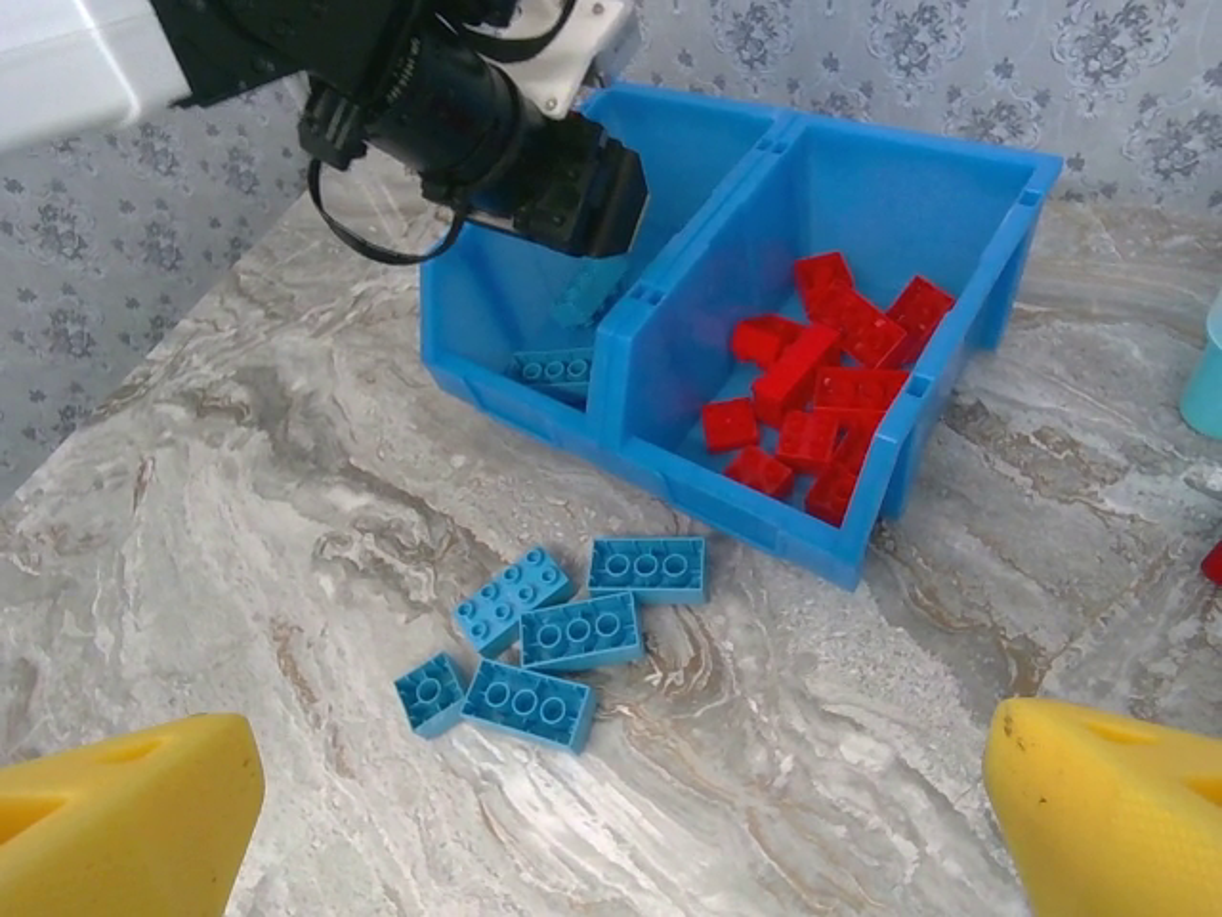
**Looking at this image, is the bright blue bin located at (757, 186) placed to the right or the left of the small blue lego located at (527, 705)?**
right

**Does the small blue lego located at (527, 705) have a width above 10 millimeters?**
yes

**which way does the small blue lego located at (527, 705) move in the image to get to the bright blue bin located at (757, 186), up or down?**
up

